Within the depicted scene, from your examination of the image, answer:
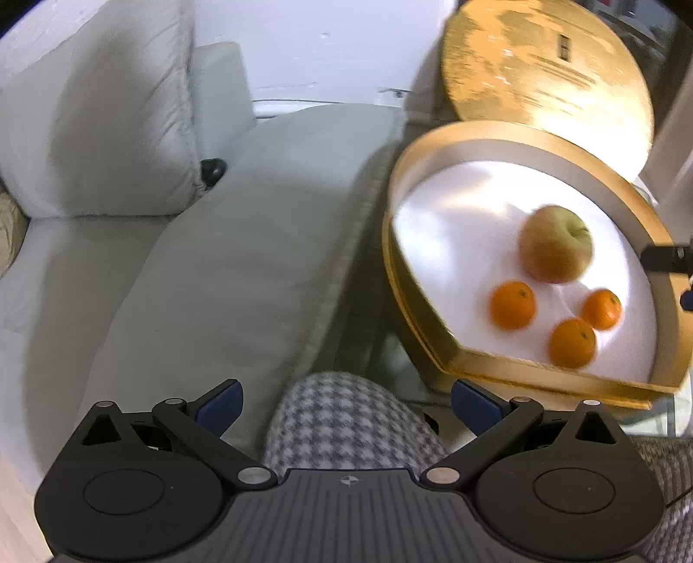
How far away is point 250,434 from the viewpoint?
235 millimetres

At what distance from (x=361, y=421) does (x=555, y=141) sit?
409mm

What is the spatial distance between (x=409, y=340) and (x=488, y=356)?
2.97 inches

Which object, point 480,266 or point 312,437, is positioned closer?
point 312,437

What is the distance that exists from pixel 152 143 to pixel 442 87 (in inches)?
17.59

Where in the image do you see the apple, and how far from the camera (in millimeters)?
(555, 243), 235 millimeters

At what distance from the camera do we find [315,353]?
0.936ft

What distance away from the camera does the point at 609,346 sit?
0.823 feet

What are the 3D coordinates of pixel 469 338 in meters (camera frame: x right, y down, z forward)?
(0.100, 0.031, 0.262)

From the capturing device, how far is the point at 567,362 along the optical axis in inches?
8.89

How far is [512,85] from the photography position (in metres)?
0.334

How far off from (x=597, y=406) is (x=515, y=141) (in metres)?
0.385

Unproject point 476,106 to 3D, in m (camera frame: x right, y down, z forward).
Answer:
(0.171, -0.270, 0.360)

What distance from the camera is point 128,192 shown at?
0.407 m

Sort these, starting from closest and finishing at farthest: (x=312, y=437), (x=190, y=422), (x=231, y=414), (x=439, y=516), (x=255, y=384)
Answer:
(x=439, y=516)
(x=190, y=422)
(x=231, y=414)
(x=312, y=437)
(x=255, y=384)

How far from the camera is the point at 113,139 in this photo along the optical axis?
1.101 ft

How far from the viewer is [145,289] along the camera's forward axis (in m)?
0.331

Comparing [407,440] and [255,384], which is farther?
[255,384]
